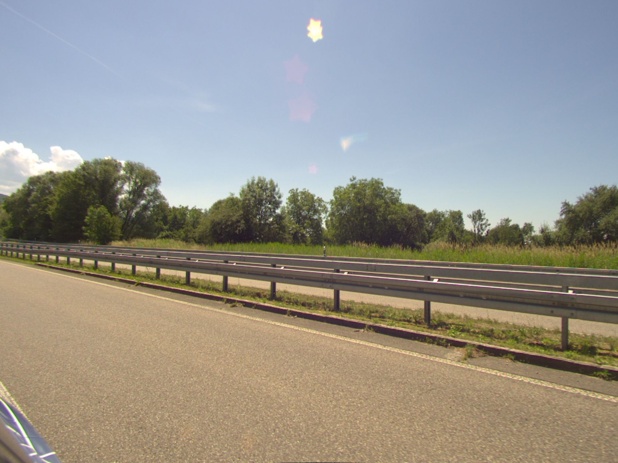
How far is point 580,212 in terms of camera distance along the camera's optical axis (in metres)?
54.6

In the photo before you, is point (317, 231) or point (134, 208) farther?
point (134, 208)

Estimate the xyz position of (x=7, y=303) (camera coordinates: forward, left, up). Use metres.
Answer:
(8.96, 6.82, -1.58)

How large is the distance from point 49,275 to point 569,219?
62.5 metres

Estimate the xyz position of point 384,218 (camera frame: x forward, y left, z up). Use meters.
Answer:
(54.86, -10.78, 1.87)

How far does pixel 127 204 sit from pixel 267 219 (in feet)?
147

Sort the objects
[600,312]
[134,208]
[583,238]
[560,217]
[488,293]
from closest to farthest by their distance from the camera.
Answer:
[600,312]
[488,293]
[583,238]
[560,217]
[134,208]

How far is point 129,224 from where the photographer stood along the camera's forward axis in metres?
80.9

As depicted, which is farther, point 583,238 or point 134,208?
point 134,208

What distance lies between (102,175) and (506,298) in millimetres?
81888

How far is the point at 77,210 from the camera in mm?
71880

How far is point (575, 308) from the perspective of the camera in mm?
4651

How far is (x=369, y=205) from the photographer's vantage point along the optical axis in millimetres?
53725

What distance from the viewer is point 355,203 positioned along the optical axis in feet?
181

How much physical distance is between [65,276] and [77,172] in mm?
70158

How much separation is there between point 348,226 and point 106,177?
48302 mm

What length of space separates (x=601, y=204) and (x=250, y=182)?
162ft

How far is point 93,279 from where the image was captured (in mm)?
14083

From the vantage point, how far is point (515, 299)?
5154 millimetres

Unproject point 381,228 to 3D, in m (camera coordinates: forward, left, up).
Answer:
(54.21, -10.30, 0.36)

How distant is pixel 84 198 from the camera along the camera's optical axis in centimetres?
7410

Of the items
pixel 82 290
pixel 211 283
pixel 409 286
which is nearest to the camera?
pixel 409 286

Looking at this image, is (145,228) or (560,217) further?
(145,228)
